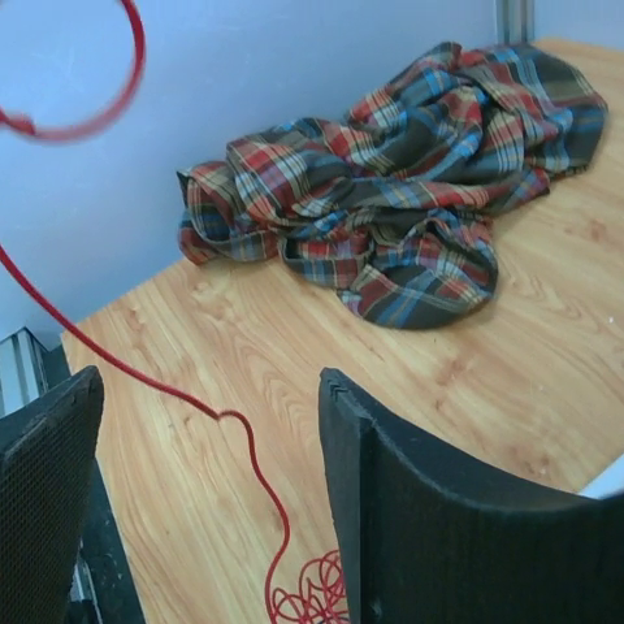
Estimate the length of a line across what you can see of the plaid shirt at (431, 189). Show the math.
True size ≈ 34.1 cm
Endpoints: (282, 259), (606, 108)
Apparent size = √((606 - 282)² + (259 - 108)²) = 357 px
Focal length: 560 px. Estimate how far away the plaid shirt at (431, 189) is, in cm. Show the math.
Depth = focal length × true size / apparent size = 560 × 34.1 / 357 = 53.5 cm
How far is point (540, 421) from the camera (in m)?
0.375
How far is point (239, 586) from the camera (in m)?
0.373
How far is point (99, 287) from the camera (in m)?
0.682
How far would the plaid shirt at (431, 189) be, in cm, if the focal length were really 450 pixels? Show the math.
Depth = focal length × true size / apparent size = 450 × 34.1 / 357 = 43.0 cm
